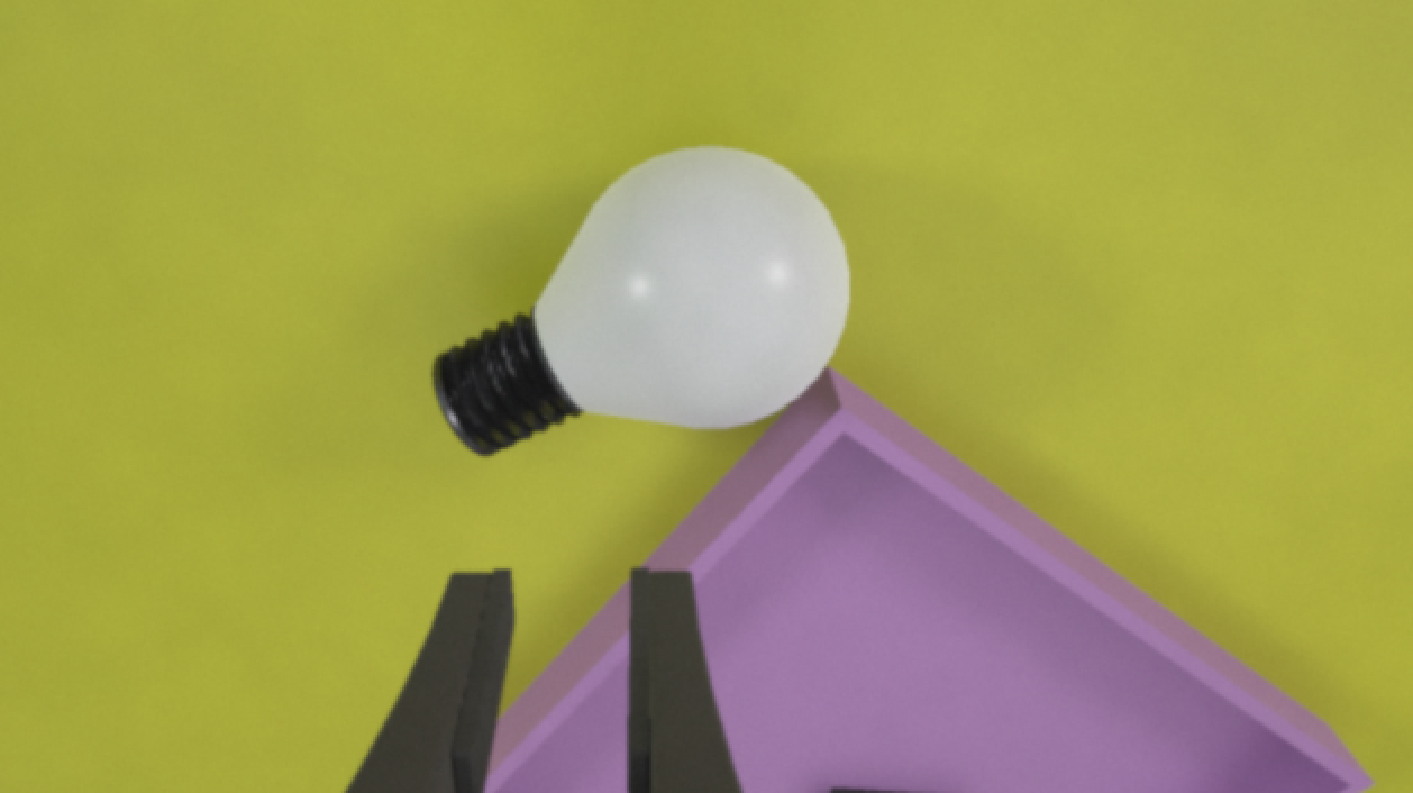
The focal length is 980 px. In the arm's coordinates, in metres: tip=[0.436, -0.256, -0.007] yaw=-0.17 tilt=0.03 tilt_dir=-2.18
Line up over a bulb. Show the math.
Bulb: pixel (666, 308)
Spot straight below the gripper: (600, 362)
Offset right in the image ≈ 0.012 m
Offset up in the image ≈ 0.013 m
Image right, in the arm's axes = (cos(yaw), sin(yaw)) = (cos(-0.17), sin(-0.17)) = (0.986, -0.169)
Image up, in the arm's axes = (-sin(yaw), cos(yaw)) = (0.169, 0.986)
Move = offset right · image right + offset up · image up = 0.012 · (0.986, -0.169) + 0.013 · (0.169, 0.986) = (0.014, 0.011) m
Target = tip + move = (0.436, -0.256) + (0.014, 0.011) = (0.450, -0.245) m
Length of the move = √(0.014² + 0.011²) = 0.018 m
Already lined up (within 0.02 m)? 0.018 < 0.02, so yes
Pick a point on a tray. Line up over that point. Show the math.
Tray: pixel (910, 699)
Spot straight below the gripper: (600, 362)
Offset right in the image ≈ 0.084 m
Offset up in the image ≈ -0.133 m
Image right, in the arm's axes = (cos(yaw), sin(yaw)) = (cos(-0.17), sin(-0.17)) = (0.986, -0.169)
Image up, in the arm's axes = (-sin(yaw), cos(yaw)) = (0.169, 0.986)
Move = offset right · image right + offset up · image up = 0.084 · (0.986, -0.169) + (-0.133) · (0.169, 0.986) = (0.060, -0.145) m
Target = tip + move = (0.436, -0.256) + (0.060, -0.145) = (0.496, -0.401) m
Length of the move = √(0.060² + (-0.145)²) = 0.157 m
Already lined up (within 0.02 m)? 0.157 ≥ 0.02, so no
